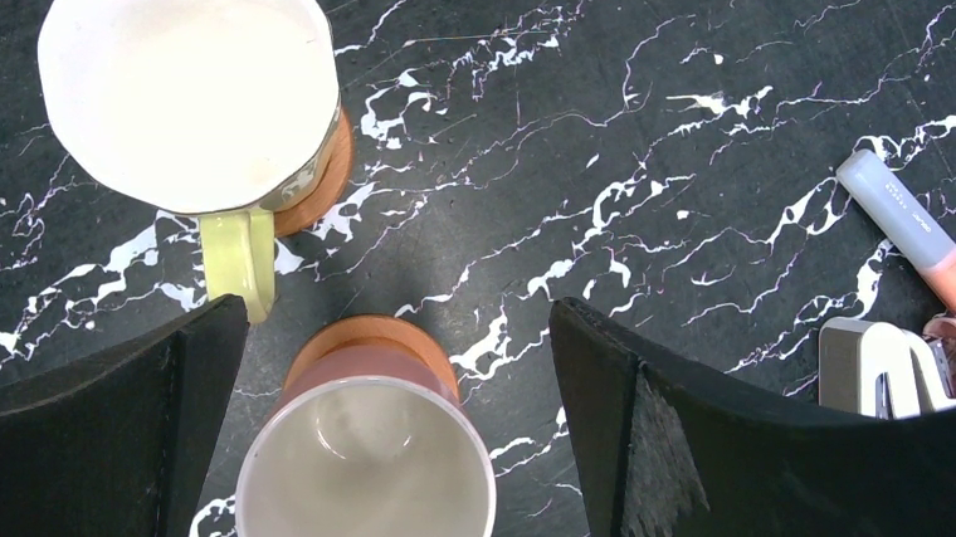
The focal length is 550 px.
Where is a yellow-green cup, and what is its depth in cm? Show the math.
Location: (185, 68)
Edges: (121, 193), (317, 3)
Size in pixels = sqrt((317 - 121)^2 + (193 - 3)^2) = 273 px
True size ≈ 7.8 cm
Distance from the camera = focal length * true size / size in pixels = 550 * 7.8 / 273 = 15.7 cm
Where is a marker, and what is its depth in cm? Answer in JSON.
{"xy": [896, 206], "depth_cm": 30.0}
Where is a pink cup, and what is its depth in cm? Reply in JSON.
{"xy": [367, 464], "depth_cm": 27.2}
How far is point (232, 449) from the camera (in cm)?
27.1
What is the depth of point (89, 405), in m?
0.080
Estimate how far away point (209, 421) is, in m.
0.124
